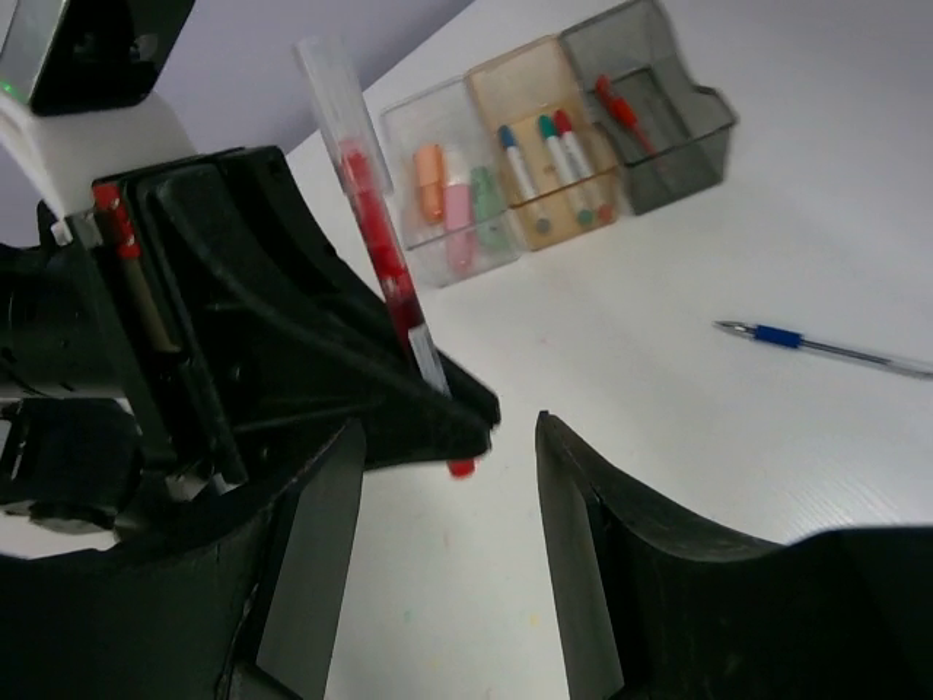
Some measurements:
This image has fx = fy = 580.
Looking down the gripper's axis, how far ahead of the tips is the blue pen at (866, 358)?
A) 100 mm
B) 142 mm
B)
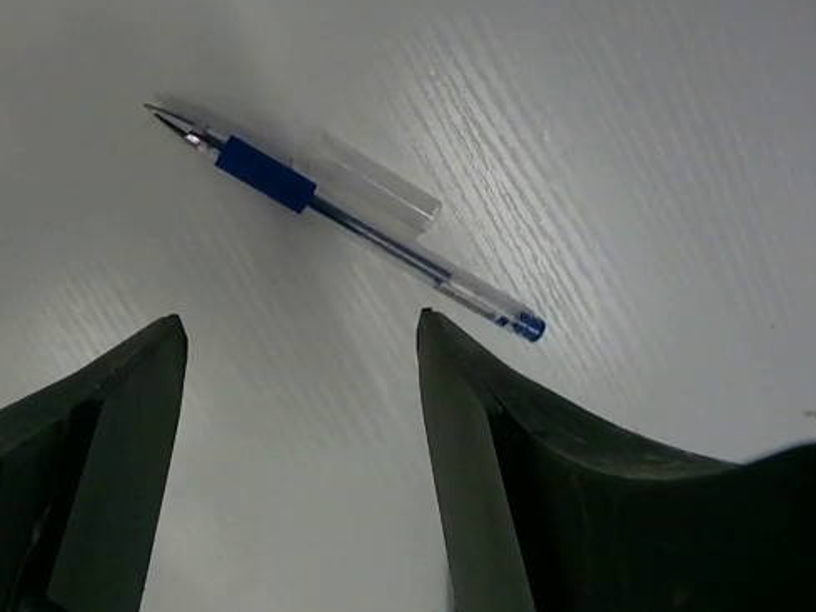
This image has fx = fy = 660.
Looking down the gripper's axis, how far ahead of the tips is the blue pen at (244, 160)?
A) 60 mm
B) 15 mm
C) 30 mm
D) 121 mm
A)
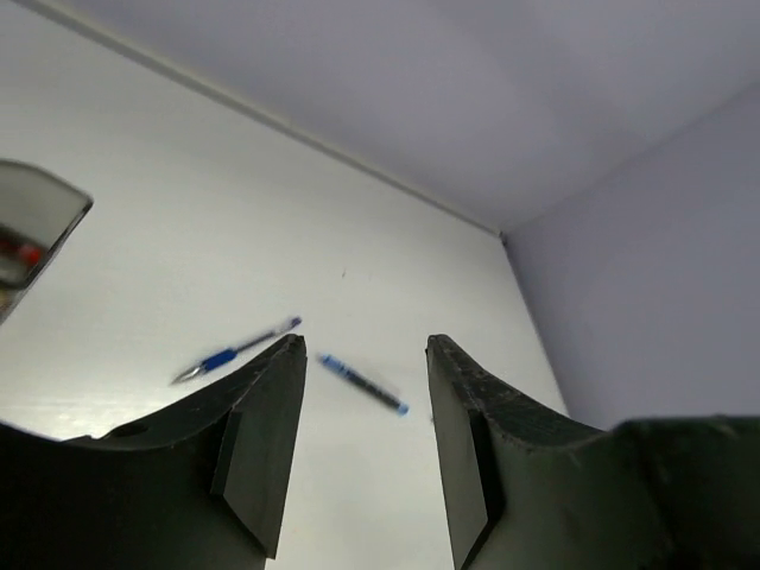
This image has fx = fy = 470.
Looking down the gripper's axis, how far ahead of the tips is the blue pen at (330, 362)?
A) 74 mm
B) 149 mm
B)
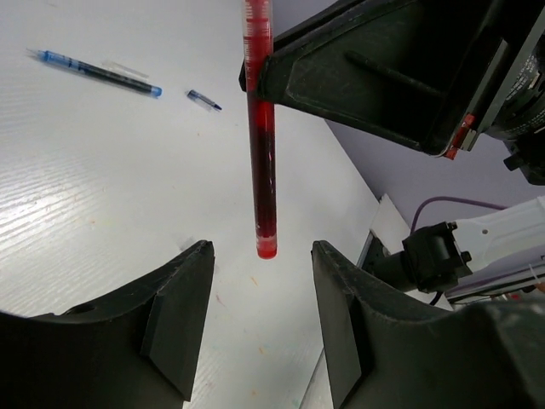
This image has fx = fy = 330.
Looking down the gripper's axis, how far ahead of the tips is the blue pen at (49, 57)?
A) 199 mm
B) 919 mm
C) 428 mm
A)
